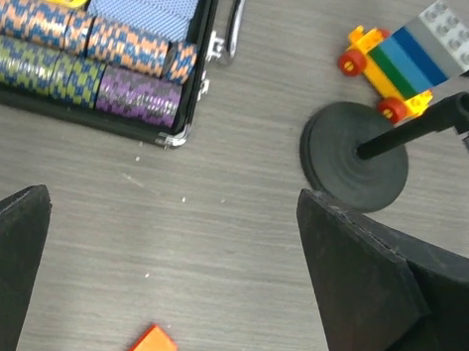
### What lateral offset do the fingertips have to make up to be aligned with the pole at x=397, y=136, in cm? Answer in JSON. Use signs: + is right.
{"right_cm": 18.7}

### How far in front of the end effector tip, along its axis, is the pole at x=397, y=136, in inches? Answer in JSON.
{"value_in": 6.0}

